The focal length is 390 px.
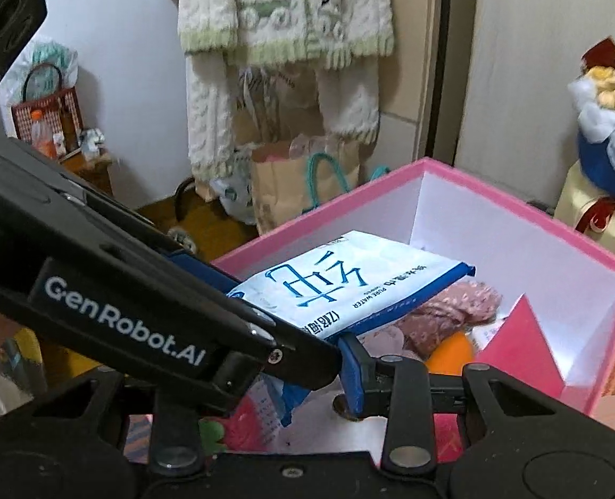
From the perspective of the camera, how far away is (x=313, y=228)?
0.264 m

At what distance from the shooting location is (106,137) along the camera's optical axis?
4.189 feet

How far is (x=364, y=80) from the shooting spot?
3.520ft

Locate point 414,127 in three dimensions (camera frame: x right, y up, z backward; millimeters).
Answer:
(319, 362, -1117)

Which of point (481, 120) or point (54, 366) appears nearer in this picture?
point (481, 120)

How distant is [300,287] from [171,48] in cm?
142.9

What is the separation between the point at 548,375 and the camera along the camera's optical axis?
9.35 inches

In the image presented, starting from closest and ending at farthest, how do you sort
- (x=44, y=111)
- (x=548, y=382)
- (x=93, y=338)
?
1. (x=93, y=338)
2. (x=548, y=382)
3. (x=44, y=111)

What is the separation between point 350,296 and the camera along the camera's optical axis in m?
0.150

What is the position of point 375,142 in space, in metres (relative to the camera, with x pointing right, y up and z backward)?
(0.221, 0.347, -1.242)

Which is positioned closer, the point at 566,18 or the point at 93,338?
the point at 93,338

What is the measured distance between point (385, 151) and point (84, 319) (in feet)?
4.080

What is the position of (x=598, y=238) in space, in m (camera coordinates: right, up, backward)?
(0.526, 0.021, -0.575)

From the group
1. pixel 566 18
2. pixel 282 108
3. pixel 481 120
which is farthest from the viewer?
pixel 282 108

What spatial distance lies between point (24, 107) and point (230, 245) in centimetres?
90.2

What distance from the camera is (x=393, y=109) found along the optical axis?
3.727 feet

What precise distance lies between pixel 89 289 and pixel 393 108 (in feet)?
3.914

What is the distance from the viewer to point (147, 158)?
143.4 centimetres

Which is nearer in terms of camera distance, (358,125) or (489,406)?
(489,406)

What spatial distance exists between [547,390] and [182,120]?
152.1cm

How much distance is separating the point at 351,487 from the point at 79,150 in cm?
119.2

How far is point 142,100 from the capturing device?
1.305 metres

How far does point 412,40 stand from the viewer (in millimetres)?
969
